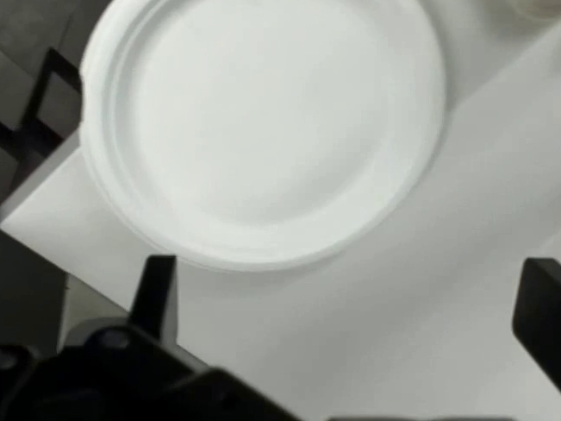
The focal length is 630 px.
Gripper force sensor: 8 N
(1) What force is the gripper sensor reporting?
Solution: The gripper force sensor reads 8 N.
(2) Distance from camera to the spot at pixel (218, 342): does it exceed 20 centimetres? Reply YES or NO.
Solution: YES
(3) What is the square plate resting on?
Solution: The plate is actually round, and it rests on a white surface.
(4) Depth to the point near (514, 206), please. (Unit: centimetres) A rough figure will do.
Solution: Around 48 centimetres.
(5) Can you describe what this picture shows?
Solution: A round, empty white plate sits on a white surface, with parts of a black gripper visible along the bottom and right edges.
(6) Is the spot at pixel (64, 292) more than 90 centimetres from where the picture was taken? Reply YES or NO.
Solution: NO
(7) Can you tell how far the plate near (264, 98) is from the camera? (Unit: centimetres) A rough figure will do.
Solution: The depth is 39 centimetres.
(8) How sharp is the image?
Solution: Slightly soft and blurry
